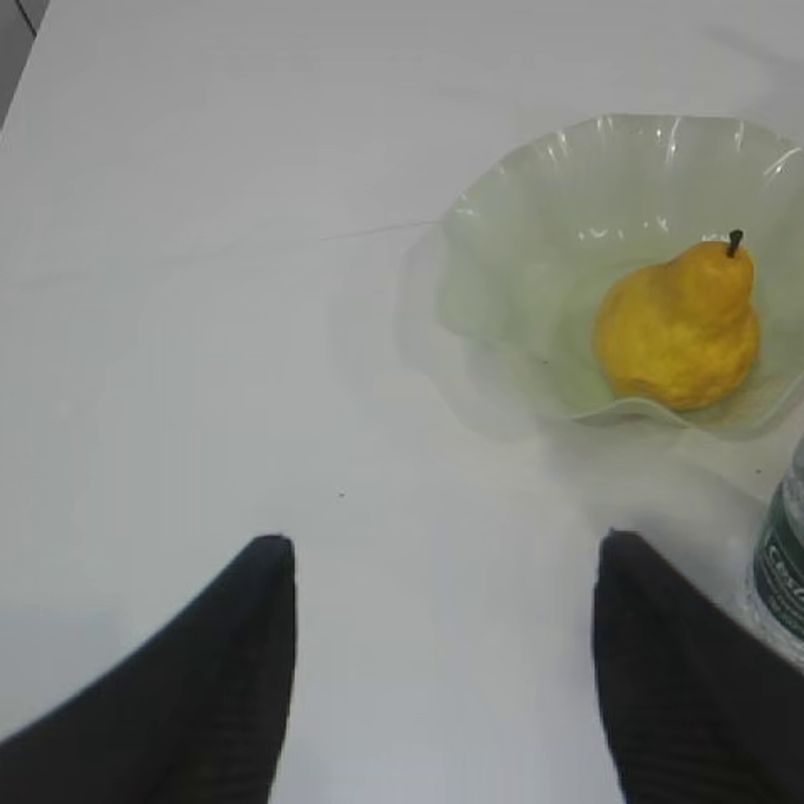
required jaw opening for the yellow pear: 6.8 centimetres.
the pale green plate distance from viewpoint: 47.6 centimetres.
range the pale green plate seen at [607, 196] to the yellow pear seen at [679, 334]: 14.6 centimetres.
